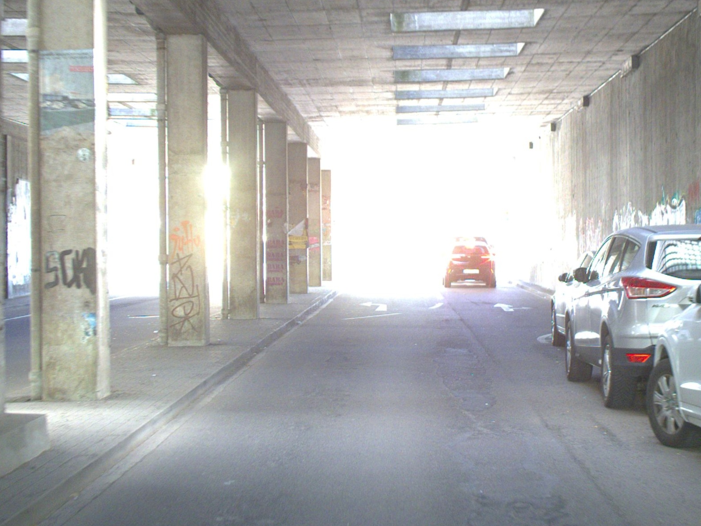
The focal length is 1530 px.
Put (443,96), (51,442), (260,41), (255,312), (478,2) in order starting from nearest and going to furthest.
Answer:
(51,442) < (478,2) < (260,41) < (255,312) < (443,96)

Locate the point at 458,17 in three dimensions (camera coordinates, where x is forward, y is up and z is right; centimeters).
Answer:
(2477, 396, 176)

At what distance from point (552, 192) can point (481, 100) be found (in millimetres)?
15211

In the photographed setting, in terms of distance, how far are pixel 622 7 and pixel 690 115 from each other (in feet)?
11.2

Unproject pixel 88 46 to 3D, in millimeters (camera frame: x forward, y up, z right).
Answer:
(13228, 1855, -2266)

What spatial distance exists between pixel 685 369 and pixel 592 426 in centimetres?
222

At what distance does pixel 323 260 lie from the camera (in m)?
48.7

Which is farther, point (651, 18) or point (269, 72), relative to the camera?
point (269, 72)

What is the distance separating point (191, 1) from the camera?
17763 millimetres

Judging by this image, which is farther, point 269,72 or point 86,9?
point 269,72

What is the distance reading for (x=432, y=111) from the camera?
131 feet

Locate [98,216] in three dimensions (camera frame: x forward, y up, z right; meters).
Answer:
(13.25, 0.40, -2.18)

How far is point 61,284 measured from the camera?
43.3 ft

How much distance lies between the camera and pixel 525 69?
30.5 meters

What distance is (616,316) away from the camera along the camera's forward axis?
551 inches

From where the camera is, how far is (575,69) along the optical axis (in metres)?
30.6

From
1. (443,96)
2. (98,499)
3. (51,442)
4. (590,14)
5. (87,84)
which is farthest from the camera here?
(443,96)

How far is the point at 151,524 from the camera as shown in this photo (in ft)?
27.4

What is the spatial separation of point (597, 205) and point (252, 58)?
15.4 metres

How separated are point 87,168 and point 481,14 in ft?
35.0

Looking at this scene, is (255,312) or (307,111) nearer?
(255,312)

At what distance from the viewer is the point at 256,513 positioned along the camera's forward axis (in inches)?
345

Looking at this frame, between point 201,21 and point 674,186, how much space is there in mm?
10871
